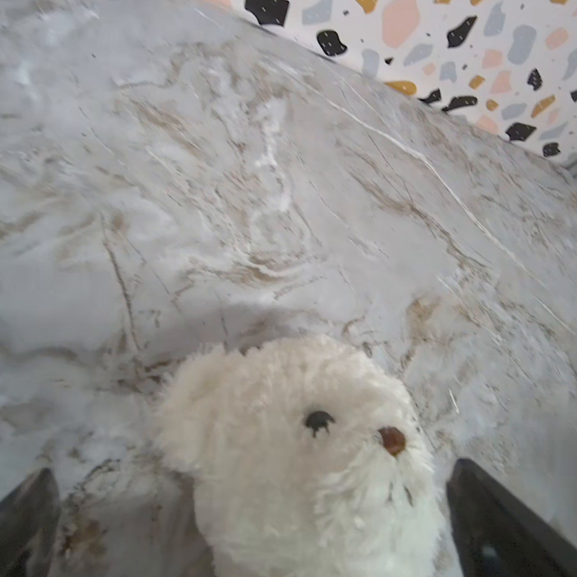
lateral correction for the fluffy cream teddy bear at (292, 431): right
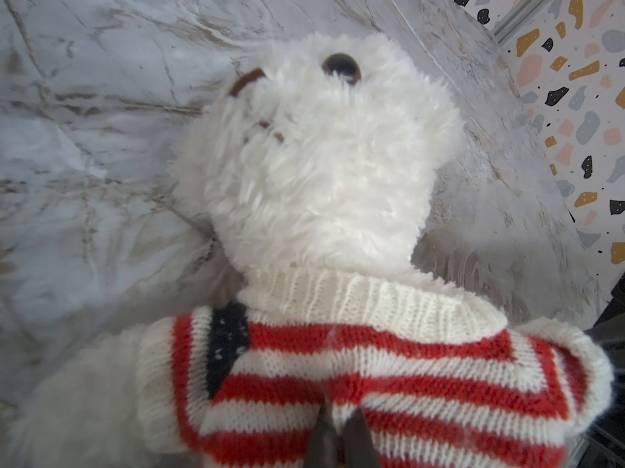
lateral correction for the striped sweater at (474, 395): right
